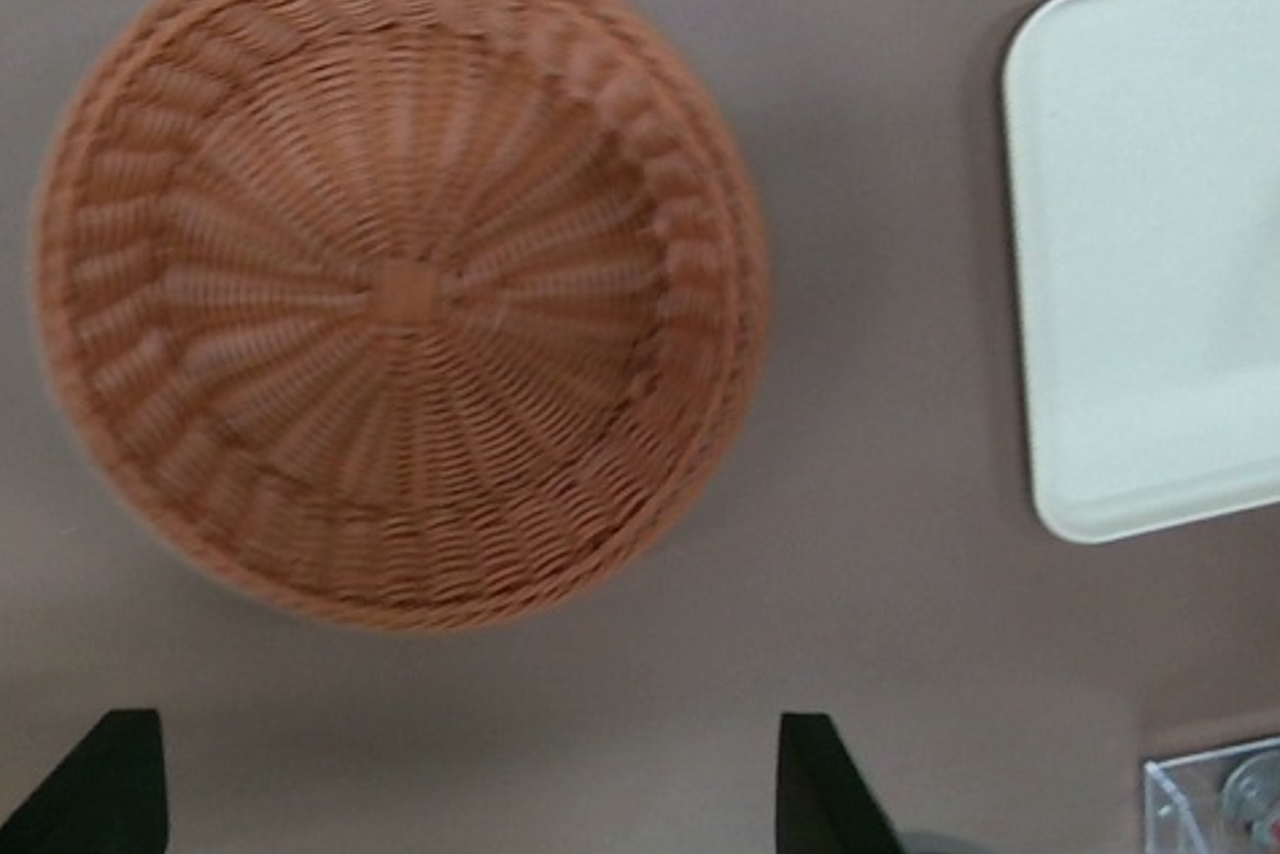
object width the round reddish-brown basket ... 288 mm.
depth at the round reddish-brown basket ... 454 mm.
